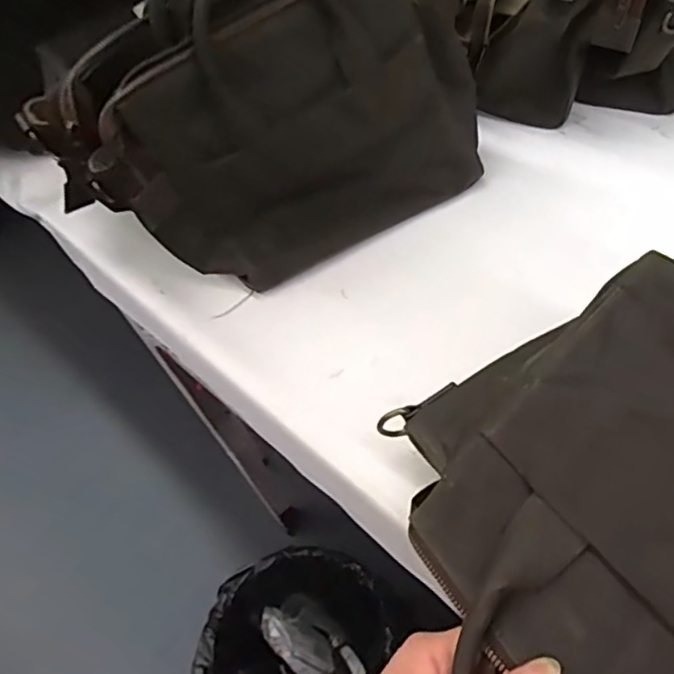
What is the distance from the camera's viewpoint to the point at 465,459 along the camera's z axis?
317 mm

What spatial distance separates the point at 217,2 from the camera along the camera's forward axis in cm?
39.9

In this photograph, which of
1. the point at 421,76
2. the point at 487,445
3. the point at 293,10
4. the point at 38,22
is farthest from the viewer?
the point at 38,22

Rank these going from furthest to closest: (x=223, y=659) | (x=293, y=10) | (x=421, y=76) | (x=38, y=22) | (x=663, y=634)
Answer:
(x=223, y=659) > (x=38, y=22) > (x=421, y=76) > (x=293, y=10) > (x=663, y=634)

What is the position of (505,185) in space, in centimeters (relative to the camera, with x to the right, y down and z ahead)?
(15.6, -14.1, 52.6)

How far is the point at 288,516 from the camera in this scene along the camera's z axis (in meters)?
1.224

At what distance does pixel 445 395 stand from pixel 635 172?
0.337 meters

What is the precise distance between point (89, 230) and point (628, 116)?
0.524 meters

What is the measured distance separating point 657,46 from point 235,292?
43.5 centimetres

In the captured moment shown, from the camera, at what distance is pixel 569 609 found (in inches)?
10.54

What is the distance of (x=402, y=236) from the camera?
0.507 m

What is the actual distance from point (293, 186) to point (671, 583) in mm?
375

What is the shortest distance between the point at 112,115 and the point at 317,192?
156 mm

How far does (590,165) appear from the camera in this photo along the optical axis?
1.741 ft

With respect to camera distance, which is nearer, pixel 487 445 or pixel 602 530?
pixel 602 530

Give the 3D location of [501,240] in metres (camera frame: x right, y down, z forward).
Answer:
(0.142, -0.083, 0.490)

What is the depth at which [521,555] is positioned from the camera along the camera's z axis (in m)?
0.282

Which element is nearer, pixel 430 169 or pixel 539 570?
pixel 539 570

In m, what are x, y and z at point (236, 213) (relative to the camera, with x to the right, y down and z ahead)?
(-0.074, -0.097, 0.477)

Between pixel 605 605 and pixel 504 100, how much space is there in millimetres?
462

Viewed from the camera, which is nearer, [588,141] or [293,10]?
[293,10]

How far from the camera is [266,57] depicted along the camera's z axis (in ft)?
1.408

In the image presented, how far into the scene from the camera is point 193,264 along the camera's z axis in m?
0.484
